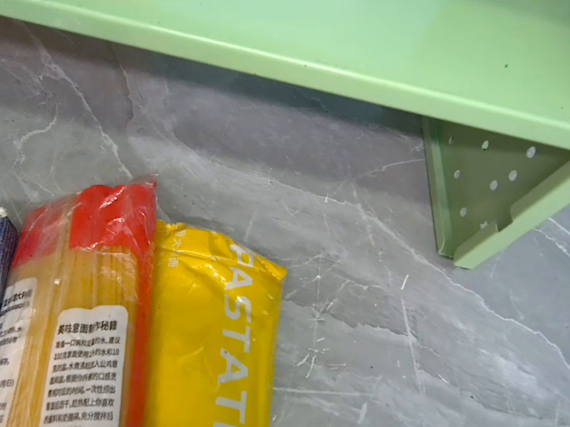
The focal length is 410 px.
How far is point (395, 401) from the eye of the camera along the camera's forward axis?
9.45 inches

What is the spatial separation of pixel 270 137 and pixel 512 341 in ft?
0.655

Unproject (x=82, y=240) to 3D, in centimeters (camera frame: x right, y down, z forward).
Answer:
(-9.9, 1.3, 18.8)

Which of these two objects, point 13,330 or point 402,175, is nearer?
point 13,330

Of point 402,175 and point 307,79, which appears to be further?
point 402,175

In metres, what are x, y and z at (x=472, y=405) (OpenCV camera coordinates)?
(0.103, 0.102, 0.252)

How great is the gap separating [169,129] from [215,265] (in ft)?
0.387

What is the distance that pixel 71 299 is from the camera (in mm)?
173

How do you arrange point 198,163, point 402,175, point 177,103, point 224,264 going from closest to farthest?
point 224,264 → point 198,163 → point 177,103 → point 402,175

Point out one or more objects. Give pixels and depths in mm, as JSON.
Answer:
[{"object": "red-ended bag", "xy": [83, 307], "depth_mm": 171}, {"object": "yellow-ended bag", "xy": [210, 370], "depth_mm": 187}]

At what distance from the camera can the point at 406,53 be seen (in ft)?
0.592

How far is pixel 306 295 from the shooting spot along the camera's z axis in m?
0.255

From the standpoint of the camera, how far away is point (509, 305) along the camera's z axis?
11.52 inches

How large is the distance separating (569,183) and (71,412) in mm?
232

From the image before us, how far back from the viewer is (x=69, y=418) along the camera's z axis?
0.482 feet

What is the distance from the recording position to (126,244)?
18.8 centimetres

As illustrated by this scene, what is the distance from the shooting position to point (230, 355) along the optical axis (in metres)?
0.195

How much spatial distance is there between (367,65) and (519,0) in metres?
0.106
